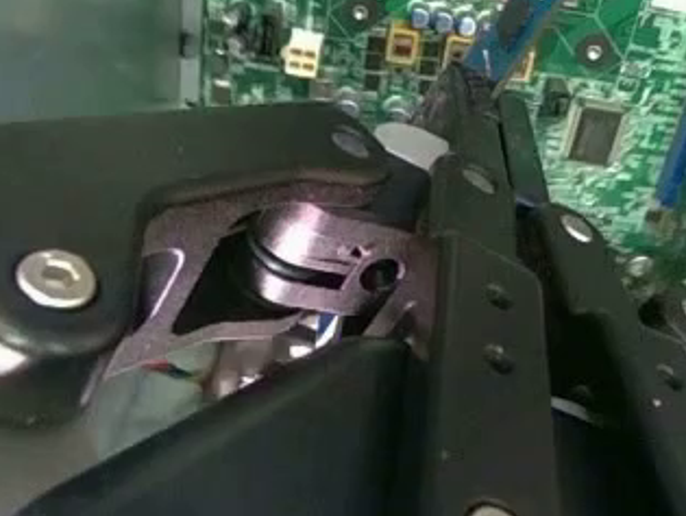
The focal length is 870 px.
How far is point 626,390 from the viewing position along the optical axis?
3.67 inches

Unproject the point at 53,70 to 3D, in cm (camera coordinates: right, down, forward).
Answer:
(-6.0, -3.9, 18.1)

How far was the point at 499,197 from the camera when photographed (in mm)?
125

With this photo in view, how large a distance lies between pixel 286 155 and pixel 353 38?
17.3 cm

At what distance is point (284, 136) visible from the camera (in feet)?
0.365

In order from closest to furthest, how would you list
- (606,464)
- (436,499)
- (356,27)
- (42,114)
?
(436,499) < (606,464) < (42,114) < (356,27)

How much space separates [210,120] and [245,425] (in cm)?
4.4

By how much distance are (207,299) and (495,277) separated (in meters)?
0.036

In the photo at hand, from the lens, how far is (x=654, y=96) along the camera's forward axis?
0.271 meters

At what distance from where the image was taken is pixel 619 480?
3.48 inches

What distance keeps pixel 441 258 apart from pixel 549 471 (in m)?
0.031

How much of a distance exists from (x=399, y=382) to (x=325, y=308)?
30mm

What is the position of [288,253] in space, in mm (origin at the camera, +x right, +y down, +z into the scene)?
(-7, -1, 113)

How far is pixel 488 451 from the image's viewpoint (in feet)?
0.243

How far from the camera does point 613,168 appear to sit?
0.289 meters

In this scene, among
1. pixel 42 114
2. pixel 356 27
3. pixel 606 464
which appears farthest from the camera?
pixel 356 27

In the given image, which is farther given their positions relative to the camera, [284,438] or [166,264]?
[166,264]

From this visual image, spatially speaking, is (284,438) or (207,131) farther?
(207,131)

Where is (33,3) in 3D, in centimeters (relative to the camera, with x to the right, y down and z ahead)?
(-5.9, -4.9, 16.5)

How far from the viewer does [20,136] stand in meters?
0.089

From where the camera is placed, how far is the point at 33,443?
0.076 meters

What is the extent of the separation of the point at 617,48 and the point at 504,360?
205mm

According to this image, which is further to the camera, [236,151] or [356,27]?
[356,27]
